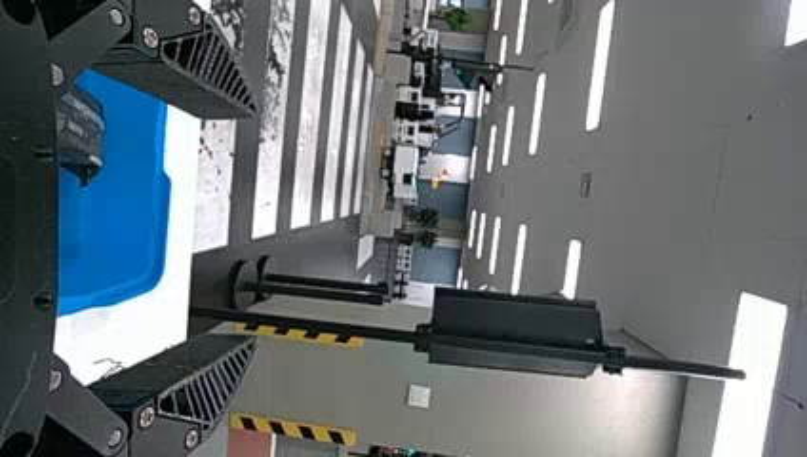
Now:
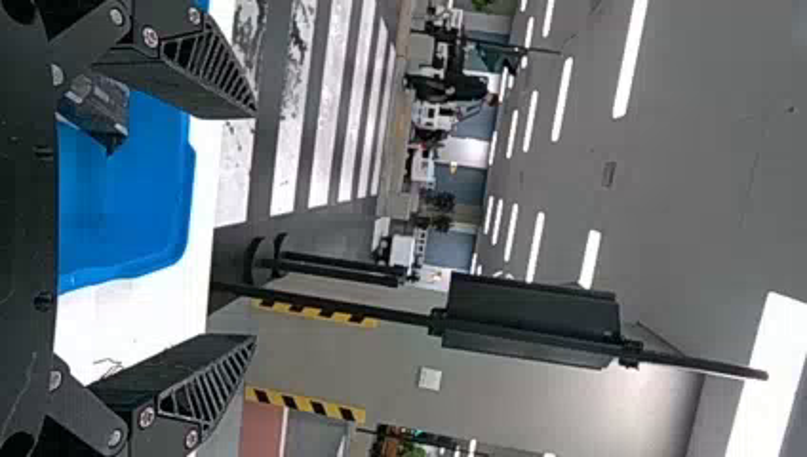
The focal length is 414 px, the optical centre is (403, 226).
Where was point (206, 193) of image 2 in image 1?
[183, 219]
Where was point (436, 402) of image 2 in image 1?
[427, 420]
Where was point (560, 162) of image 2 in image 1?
[539, 175]
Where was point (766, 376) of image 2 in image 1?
[743, 375]
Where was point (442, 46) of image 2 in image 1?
[419, 65]
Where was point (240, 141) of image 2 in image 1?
[219, 165]
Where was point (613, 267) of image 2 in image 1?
[595, 276]
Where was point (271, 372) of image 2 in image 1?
[257, 399]
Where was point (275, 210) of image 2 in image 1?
[256, 233]
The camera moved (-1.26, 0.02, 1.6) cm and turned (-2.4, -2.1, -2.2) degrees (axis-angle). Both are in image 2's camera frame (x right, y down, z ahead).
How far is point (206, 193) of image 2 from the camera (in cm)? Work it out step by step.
Same point in image 1: (183, 219)
Lens distortion: small
Corrected for the turn = (183, 219) rotated by (2.4, 2.1, 2.2) degrees = (202, 194)
Disparity in x = 202 - 206 = -4 px, too small to triangulate
Depth by eye ≈ 57.6 cm
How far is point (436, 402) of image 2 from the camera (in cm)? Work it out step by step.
Same point in image 1: (427, 420)
Lens distortion: small
Corrected for the turn = (427, 420) rotated by (2.4, 2.1, 2.2) degrees = (435, 401)
Disparity in x = 435 - 436 = -1 px, too small to triangulate
Depth by eye ≈ 248.4 cm
